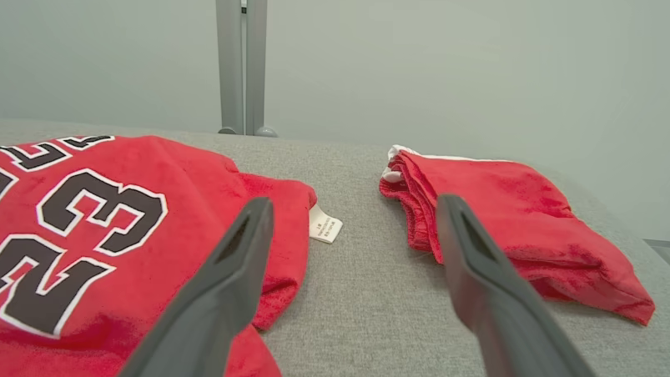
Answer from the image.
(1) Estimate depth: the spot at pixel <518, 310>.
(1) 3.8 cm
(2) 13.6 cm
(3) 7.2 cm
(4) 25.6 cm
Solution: (3)
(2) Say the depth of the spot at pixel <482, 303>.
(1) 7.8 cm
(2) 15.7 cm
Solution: (1)
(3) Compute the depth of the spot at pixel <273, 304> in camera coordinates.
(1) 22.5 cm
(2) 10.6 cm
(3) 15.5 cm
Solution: (1)
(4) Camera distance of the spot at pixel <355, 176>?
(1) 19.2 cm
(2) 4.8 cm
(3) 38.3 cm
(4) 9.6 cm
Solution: (3)
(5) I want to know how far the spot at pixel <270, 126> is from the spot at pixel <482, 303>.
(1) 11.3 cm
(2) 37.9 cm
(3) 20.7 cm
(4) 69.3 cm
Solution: (4)
